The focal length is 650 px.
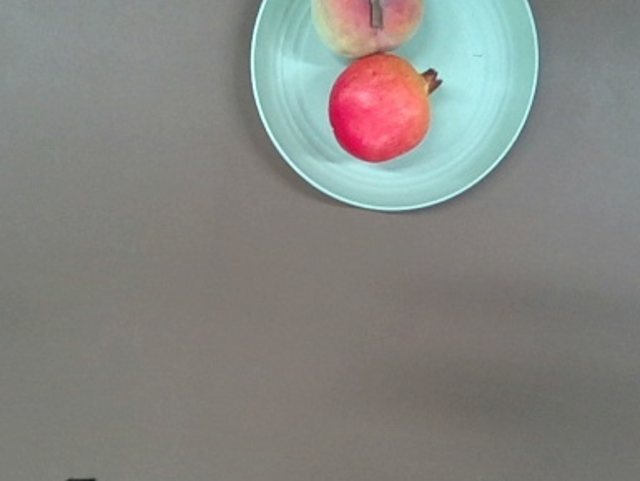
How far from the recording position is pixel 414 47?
0.52 metres

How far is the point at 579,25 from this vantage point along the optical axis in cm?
52.6

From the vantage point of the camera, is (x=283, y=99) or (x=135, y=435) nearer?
(x=283, y=99)

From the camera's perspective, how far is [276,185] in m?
0.55

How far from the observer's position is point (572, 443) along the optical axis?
59.4cm

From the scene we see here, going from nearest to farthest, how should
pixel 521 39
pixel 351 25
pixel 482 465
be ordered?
pixel 351 25 → pixel 521 39 → pixel 482 465

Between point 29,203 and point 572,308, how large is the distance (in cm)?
48.0

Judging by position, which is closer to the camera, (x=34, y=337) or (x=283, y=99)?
(x=283, y=99)

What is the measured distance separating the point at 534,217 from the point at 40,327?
1.442ft

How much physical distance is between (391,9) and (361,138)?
3.62 inches

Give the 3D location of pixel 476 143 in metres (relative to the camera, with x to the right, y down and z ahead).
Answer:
(0.130, -0.079, 0.532)

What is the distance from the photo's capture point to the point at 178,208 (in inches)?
21.51

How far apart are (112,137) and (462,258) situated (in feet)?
1.03

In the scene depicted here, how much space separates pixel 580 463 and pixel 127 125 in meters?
0.51

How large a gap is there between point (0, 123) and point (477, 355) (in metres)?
0.45

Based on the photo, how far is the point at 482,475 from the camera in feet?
1.96

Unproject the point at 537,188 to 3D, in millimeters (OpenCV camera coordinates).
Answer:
(187, -44, 550)

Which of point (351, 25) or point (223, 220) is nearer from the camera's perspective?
point (351, 25)

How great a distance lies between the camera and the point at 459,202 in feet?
1.81

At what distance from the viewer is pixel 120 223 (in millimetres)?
547

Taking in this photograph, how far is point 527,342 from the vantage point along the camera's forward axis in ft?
1.89

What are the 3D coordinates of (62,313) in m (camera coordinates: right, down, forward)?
(-0.223, 0.064, 0.560)

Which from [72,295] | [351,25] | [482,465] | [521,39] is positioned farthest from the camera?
[482,465]
